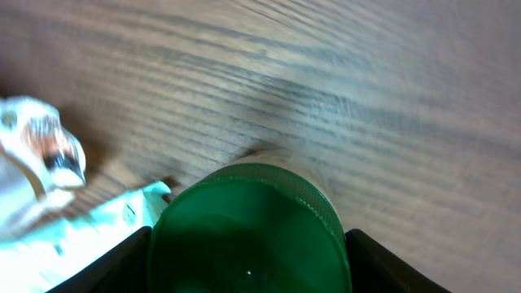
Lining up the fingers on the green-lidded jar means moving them 0 centimeters to the left and 2 centimeters up.
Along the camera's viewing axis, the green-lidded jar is 7 centimeters out.
